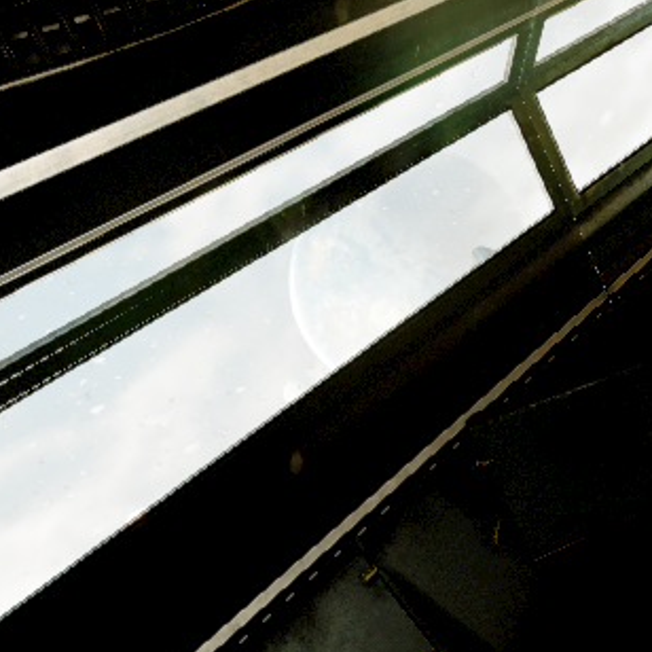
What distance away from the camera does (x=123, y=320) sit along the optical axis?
2.51 m

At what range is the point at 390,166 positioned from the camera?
9.57ft

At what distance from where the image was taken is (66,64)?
172 cm

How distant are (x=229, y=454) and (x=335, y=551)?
0.62 meters

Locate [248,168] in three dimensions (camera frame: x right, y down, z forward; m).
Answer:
(-0.27, -0.57, 2.37)

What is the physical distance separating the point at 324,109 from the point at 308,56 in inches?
10.7

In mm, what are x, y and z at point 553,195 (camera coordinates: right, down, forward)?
(1176, -681, 3345)

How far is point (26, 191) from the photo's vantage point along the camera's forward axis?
1878 mm

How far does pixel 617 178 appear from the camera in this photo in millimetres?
3535

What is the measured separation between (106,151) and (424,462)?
192cm

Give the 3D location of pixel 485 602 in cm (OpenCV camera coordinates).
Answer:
(63, 103, 284)

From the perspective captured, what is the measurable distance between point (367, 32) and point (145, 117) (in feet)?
2.79

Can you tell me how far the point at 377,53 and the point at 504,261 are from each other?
131cm

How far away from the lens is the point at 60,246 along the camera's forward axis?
210 centimetres

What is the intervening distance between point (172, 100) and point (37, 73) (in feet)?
1.25

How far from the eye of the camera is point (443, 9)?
241 cm

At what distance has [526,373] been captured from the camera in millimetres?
3339

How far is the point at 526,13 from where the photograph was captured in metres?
2.79
